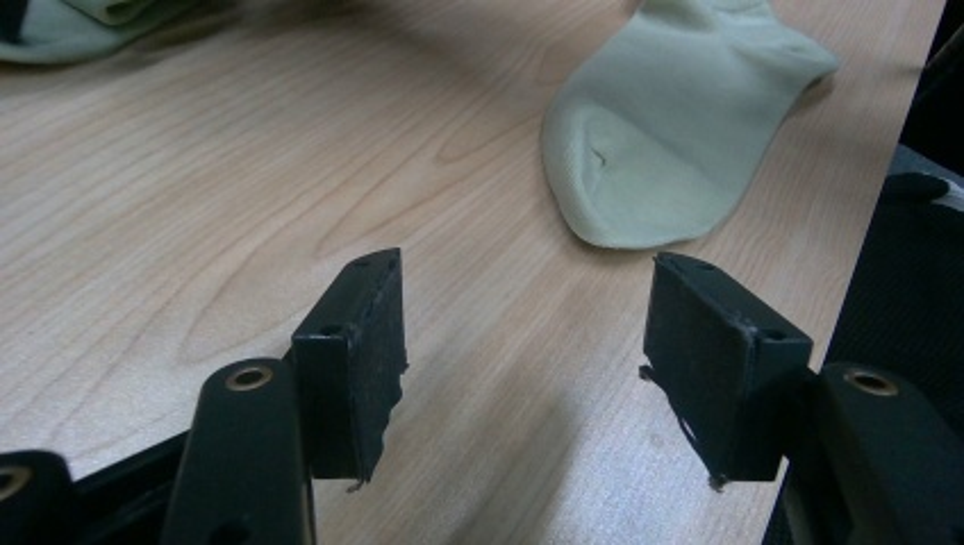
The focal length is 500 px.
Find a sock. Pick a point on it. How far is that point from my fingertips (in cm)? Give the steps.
Where the fingertips would meet: pixel (524, 305), depth ≈ 11.4 cm
Sock: pixel (665, 116), depth ≈ 18.8 cm
Ahead = object depth - fingertip depth = 18.8 - 11.4 = 7.4 cm
Right of the fingertips ≈ 6.0 cm
Down from the fingertips ≈ -6.7 cm
Total distance = √(ahead² + right² + down²) = √(7.4² + 6.0² + (-6.7)²) = 11.6 cm
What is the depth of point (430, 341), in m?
0.123
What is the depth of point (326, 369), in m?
0.069
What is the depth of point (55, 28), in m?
0.150
